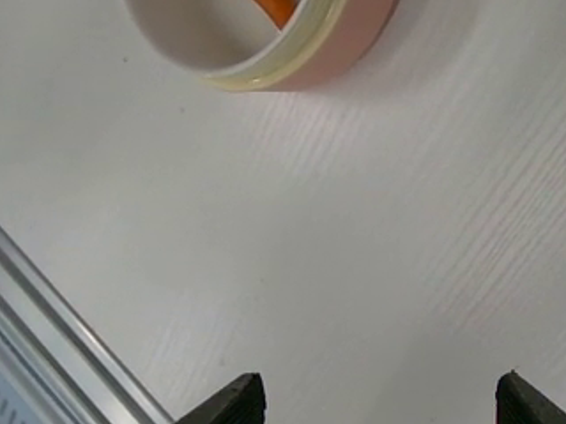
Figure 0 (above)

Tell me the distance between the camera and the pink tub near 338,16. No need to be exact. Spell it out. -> Ten inches
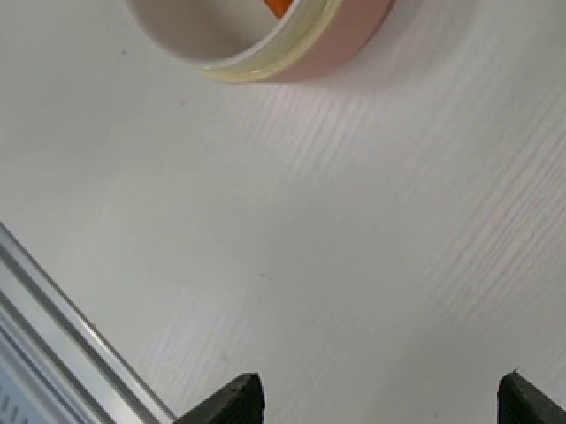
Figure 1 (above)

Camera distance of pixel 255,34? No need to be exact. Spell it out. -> Thirteen inches
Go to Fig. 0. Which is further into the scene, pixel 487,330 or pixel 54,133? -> Pixel 54,133
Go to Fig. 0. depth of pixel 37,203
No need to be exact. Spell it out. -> Eighteen inches
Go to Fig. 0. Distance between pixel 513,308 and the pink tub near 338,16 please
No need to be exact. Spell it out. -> Five inches
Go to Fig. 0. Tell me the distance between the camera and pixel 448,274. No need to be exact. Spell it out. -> Eleven inches
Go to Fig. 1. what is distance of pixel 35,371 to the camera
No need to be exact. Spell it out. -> Nineteen inches
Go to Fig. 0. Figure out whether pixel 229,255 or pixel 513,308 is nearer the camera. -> Pixel 513,308
